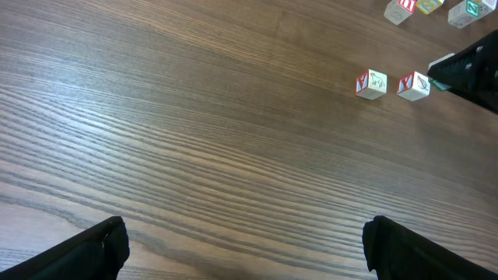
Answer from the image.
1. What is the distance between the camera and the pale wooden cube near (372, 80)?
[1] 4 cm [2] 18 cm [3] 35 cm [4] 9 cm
[3]
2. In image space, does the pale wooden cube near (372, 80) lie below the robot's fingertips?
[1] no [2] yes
[1]
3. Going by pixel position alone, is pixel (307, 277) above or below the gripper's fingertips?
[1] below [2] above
[1]
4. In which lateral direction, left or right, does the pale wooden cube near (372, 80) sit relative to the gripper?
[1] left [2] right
[2]
